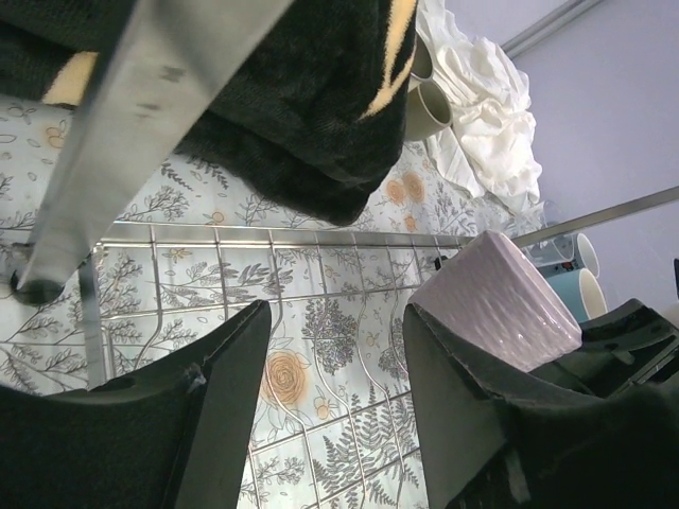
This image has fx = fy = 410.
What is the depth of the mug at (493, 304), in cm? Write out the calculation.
True span ≈ 9.4 cm
Opposite edges: (448, 260), (550, 361)
Apparent span = √((550 - 448)² + (361 - 260)²) = 144 px
Distance = focal length · true span / apparent span = 410 · 9.4 / 144 = 26.8 cm
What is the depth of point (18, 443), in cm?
4.1
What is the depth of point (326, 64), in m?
0.224
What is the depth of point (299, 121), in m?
0.261
